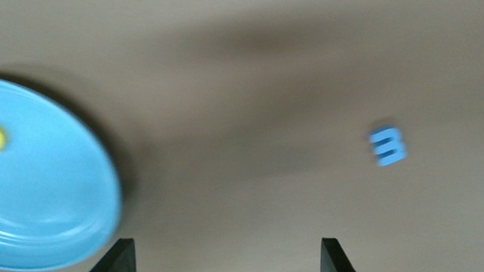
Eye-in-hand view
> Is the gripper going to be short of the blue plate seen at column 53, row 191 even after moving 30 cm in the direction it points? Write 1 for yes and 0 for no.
0
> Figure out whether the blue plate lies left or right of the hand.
left
